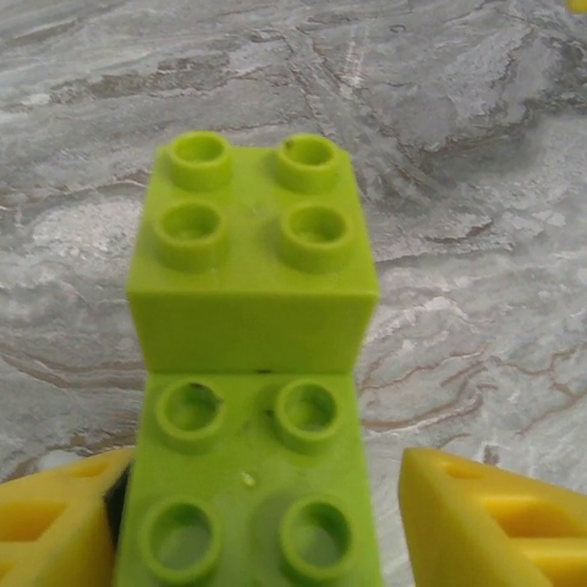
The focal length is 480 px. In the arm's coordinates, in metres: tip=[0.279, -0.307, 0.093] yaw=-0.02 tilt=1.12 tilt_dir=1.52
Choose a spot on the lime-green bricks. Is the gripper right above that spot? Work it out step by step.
Lime-green bricks: pixel (252, 262)
Where the gripper would land: (274, 474)
Gap right in the image: about -0.005 m
Gap up in the image: about 0.011 m
Image right, in the arm's axes = (cos(yaw), sin(yaw)) = (cos(-0.02), sin(-0.02)) = (1.000, -0.020)
Image up, in the arm's axes = (-sin(yaw), cos(yaw)) = (0.020, 1.000)
Move = gap right * image right + gap up * image up = -0.005 * (1.000, -0.020) + 0.011 * (0.020, 1.000) = (-0.005, 0.011) m
New position = tip + move = (0.279, -0.307) + (-0.005, 0.011) = (0.274, -0.296) m
Distance to move = sqrt((-0.005)^2 + 0.011^2) = 0.012 m
Lined up (within 0.02 m)? 0.012 < 0.02, so yes
